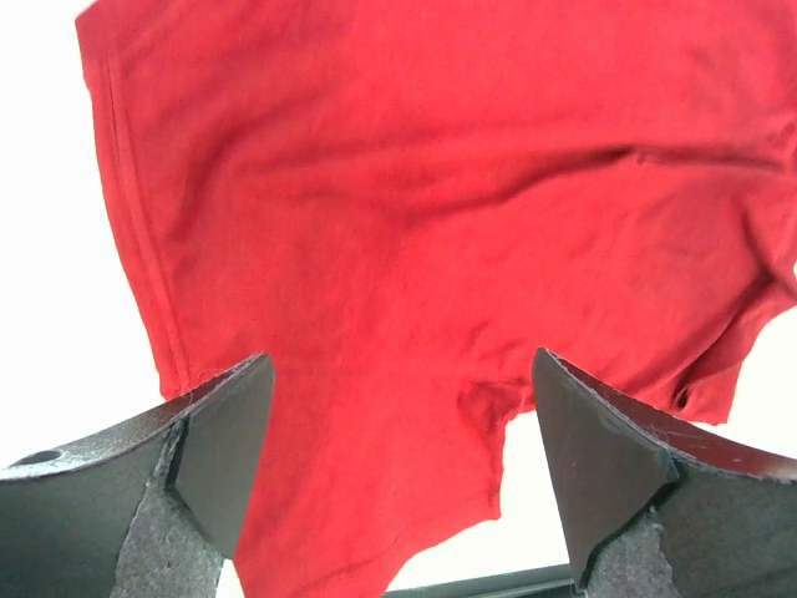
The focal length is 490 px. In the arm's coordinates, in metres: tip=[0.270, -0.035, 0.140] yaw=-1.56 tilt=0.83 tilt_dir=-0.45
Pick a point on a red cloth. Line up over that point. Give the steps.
Red cloth: at (386, 196)
Where the gripper would land: (297, 300)
Offset right in the picture ~ 0.055 m
Offset up in the picture ~ 0.057 m
Picture right, in the arm's axes = (cos(yaw), sin(yaw)) = (cos(-1.56), sin(-1.56)) = (0.011, -1.000)
Picture up, in the arm's axes = (-sin(yaw), cos(yaw)) = (1.000, 0.011)
Move = offset right * picture right + offset up * picture up = 0.055 * (0.011, -1.000) + 0.057 * (1.000, 0.011) = (0.058, -0.054) m
Target = tip + move = (0.270, -0.035) + (0.058, -0.054) = (0.328, -0.089) m
Distance to move = sqrt(0.058**2 + (-0.054)**2) = 0.079 m
Lined up already (within 0.02 m)? 0.079 >= 0.02, so no
